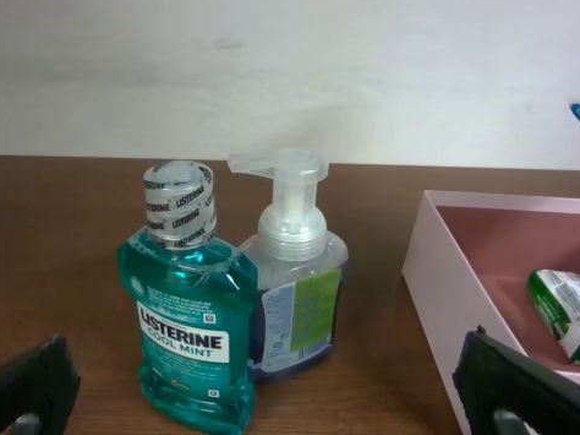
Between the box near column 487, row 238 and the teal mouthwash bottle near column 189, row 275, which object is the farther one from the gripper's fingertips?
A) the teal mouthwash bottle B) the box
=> B
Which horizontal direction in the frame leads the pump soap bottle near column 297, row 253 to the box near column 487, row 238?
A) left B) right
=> B
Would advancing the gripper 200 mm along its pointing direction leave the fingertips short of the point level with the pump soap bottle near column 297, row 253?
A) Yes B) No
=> B
